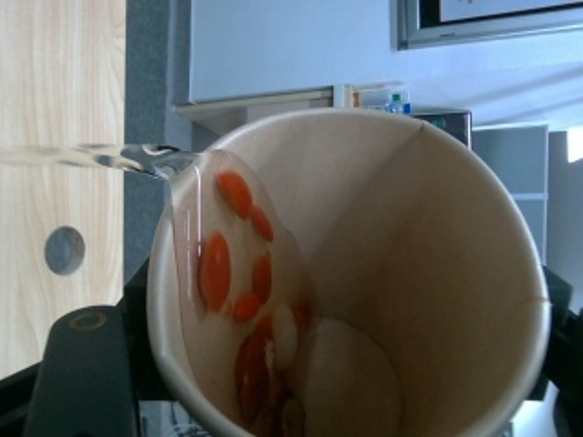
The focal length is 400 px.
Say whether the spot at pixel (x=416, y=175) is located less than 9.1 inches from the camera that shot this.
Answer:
yes
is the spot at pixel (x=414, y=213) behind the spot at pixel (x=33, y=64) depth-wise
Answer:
no
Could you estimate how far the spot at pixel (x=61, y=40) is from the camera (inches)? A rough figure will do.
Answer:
15
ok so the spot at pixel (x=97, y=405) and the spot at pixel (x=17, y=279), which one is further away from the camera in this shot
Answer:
spot at pixel (x=17, y=279)
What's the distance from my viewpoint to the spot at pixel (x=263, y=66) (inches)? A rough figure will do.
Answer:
60
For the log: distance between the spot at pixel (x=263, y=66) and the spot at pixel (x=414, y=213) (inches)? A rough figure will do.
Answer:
61
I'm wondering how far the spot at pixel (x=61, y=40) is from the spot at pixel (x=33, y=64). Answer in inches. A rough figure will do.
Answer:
2
